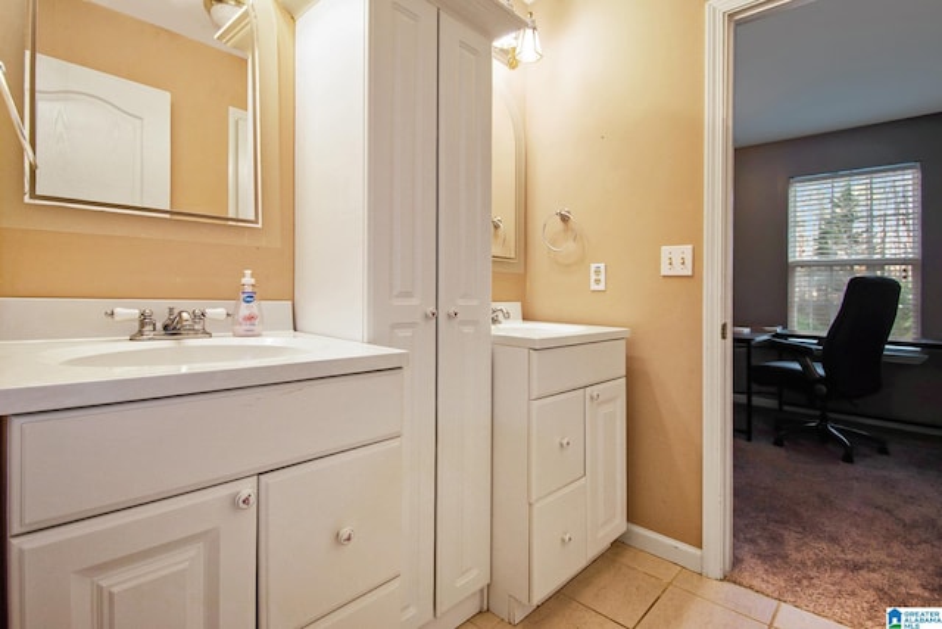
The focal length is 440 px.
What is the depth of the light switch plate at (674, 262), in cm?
162.0
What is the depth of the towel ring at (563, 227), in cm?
194.3
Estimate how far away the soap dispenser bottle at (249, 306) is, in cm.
114.5
